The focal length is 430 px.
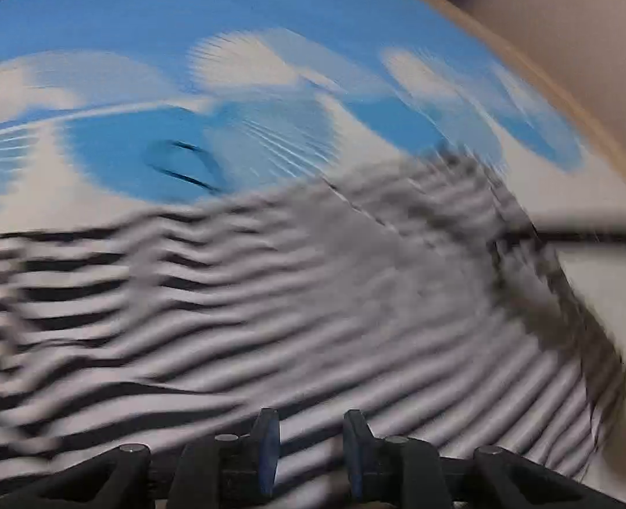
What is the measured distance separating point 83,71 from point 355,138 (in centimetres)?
29.9

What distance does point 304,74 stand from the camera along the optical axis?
0.496m

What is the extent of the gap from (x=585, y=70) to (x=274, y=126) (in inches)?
45.94

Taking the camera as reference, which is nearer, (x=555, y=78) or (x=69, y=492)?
(x=69, y=492)

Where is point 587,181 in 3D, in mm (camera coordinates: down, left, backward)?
(-137, -459, -615)

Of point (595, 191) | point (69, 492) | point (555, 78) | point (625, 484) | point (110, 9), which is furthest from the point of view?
point (555, 78)

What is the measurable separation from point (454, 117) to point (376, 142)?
192 millimetres

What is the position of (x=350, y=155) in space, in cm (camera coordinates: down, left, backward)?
(-9.5, -3.6, -40.4)

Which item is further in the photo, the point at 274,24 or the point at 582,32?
the point at 582,32

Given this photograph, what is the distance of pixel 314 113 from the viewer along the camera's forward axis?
43.9cm

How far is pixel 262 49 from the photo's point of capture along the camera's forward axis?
51.2cm

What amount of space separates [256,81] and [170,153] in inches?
6.70

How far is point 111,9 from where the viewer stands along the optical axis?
0.507 m

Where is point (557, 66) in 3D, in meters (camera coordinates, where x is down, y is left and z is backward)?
(-0.621, -0.759, -1.113)

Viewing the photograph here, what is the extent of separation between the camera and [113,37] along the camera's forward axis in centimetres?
44.7

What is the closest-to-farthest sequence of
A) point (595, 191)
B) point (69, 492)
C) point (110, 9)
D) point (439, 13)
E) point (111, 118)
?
1. point (69, 492)
2. point (111, 118)
3. point (110, 9)
4. point (595, 191)
5. point (439, 13)

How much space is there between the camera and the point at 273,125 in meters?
0.402

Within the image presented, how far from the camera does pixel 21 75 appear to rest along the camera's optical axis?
0.356 m

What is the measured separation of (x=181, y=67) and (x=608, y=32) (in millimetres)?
1227

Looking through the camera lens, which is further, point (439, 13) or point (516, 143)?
point (439, 13)

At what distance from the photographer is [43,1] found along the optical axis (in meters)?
0.494

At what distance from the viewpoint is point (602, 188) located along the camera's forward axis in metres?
0.629

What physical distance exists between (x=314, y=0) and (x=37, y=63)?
54.3cm
